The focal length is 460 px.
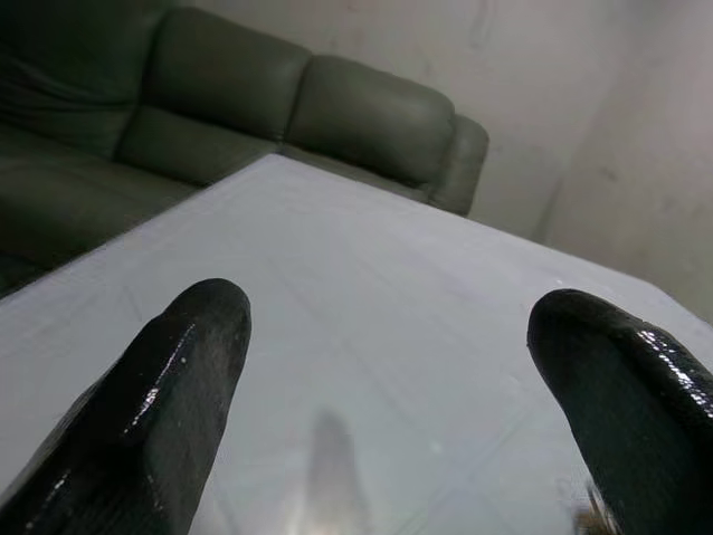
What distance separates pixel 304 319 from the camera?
0.32 metres

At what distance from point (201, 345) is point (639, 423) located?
0.07 m

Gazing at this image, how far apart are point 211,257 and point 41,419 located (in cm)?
19.7

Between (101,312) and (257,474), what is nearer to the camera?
(257,474)

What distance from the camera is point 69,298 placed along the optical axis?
25.8cm

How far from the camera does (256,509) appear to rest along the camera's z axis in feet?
0.58

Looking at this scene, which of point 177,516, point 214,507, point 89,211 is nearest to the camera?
point 177,516

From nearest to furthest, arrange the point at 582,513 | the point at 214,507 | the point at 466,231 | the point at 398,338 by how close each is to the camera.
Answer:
the point at 214,507 < the point at 582,513 < the point at 398,338 < the point at 466,231

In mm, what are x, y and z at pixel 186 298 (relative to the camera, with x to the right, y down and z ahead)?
(-32, 6, 87)

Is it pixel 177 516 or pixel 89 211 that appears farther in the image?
pixel 89 211

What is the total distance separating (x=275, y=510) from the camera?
0.18 metres

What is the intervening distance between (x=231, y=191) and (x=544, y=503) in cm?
45.2

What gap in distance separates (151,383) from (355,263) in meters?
0.40

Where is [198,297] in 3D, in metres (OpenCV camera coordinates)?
(-0.030, 0.006, 0.087)

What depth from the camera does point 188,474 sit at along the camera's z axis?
0.07m

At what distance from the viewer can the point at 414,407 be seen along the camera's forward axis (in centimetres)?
27.2

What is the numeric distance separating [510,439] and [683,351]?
0.23 metres

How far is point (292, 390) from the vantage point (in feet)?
0.82

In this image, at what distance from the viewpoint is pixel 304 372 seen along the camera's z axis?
0.880 ft

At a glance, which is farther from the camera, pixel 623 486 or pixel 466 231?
pixel 466 231

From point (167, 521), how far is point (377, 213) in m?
0.64

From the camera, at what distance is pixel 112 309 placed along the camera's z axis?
0.858 feet

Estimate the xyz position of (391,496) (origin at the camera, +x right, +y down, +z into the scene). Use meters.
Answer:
(0.016, 0.104, 0.205)
